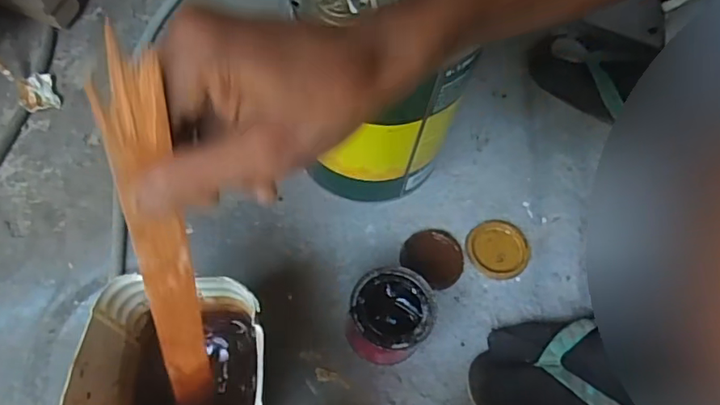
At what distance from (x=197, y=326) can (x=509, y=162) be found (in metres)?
0.422

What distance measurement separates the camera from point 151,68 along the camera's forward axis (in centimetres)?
19.9

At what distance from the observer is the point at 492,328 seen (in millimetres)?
527

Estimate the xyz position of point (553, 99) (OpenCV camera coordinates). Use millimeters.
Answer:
(219, -116, 646)

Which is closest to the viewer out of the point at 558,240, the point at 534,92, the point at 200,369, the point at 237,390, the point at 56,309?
the point at 200,369

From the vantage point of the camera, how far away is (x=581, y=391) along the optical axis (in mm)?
463

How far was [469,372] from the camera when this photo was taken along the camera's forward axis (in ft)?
1.598

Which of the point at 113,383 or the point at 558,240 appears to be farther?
the point at 558,240

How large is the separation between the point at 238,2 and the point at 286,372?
48.9cm

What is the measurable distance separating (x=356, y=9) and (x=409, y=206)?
0.224m

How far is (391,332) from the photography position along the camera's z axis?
0.449m

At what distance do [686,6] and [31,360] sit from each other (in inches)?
25.09

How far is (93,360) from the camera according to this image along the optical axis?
0.336 meters

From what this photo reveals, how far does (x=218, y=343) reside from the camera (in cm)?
45.5

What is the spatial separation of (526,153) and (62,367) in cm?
53.6

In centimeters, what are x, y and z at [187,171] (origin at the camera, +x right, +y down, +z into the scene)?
(-7.2, -1.3, 21.7)

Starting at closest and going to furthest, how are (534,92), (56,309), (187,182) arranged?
(187,182)
(56,309)
(534,92)

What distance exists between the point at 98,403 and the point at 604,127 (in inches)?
22.89

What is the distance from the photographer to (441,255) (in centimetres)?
55.1

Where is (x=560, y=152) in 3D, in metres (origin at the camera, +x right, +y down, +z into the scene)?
(0.221, -0.054, 0.623)

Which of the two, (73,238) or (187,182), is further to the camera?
(73,238)

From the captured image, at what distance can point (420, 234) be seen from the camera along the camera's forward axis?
559 millimetres

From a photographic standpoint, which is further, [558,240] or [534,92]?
[534,92]
